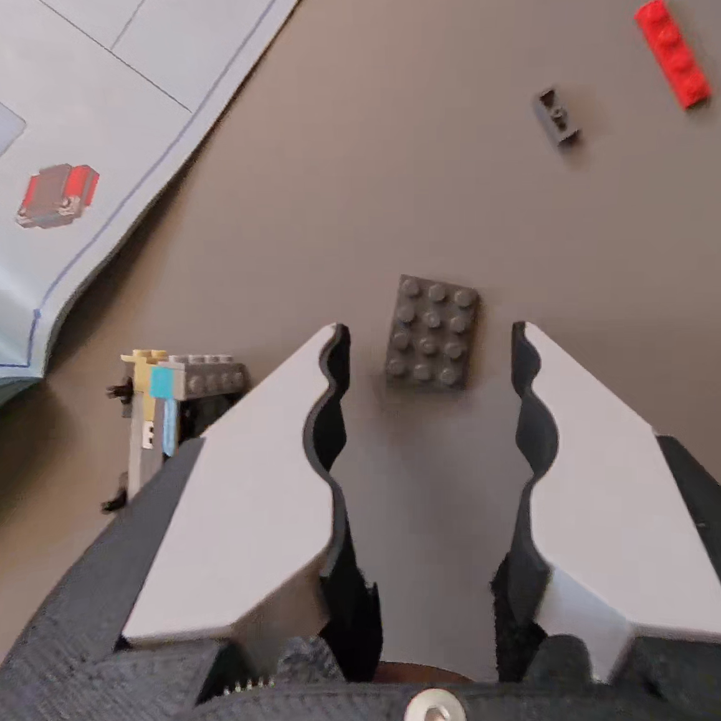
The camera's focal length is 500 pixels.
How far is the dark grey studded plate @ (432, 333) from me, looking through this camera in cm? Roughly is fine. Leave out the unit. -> 15
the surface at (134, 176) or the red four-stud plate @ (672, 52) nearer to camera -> red four-stud plate @ (672, 52)
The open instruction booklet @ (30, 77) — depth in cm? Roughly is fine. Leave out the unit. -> 19
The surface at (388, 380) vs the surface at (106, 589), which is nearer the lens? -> surface at (106, 589)
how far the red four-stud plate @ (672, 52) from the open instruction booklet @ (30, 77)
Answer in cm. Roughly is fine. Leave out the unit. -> 20
